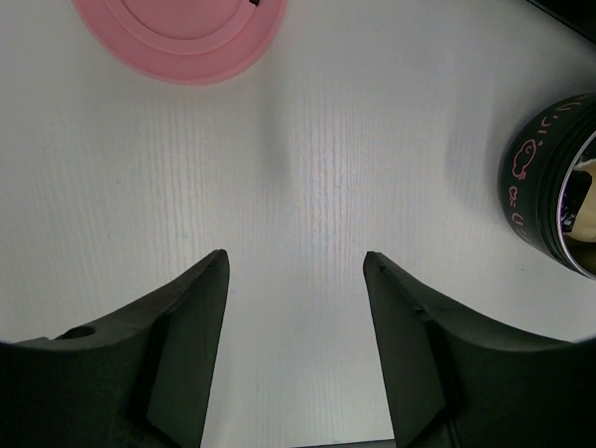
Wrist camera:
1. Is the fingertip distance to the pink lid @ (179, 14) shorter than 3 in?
nope
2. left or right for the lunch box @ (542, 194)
right
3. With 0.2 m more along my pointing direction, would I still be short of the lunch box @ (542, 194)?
nope
